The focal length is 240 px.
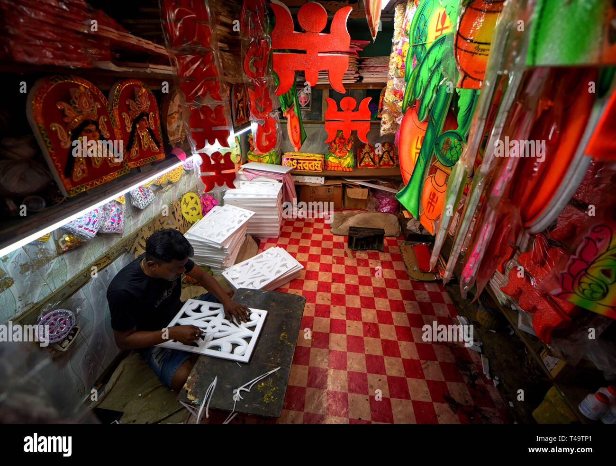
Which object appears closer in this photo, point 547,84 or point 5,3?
point 547,84

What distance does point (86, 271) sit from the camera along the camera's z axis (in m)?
2.29

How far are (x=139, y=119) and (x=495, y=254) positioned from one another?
253 centimetres

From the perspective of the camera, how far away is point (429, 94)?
2.27 m

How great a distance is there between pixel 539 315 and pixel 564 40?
154cm

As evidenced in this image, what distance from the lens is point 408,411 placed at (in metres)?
2.35

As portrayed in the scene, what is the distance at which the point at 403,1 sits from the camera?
3.29m

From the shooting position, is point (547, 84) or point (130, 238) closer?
point (547, 84)

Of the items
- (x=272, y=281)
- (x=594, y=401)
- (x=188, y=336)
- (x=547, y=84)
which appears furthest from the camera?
(x=272, y=281)

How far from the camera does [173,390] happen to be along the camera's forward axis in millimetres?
2289

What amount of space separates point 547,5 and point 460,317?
3.49 m

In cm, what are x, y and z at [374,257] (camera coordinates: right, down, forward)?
(120, 45, 446)

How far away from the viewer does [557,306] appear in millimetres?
1374

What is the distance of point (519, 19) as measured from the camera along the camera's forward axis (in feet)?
2.29

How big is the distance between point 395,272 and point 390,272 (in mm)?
91

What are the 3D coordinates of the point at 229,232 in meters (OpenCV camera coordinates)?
(-1.19, 0.00, 3.71)

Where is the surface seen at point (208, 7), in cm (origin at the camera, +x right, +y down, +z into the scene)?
(-66, -150, 163)

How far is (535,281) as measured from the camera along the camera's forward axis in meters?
1.51

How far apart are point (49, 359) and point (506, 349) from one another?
4260 mm

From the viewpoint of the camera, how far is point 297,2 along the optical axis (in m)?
2.56

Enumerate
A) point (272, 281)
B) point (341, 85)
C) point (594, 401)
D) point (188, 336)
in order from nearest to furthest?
1. point (594, 401)
2. point (188, 336)
3. point (341, 85)
4. point (272, 281)

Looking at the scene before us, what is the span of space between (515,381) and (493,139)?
2.66 meters

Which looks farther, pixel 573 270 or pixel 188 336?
pixel 188 336
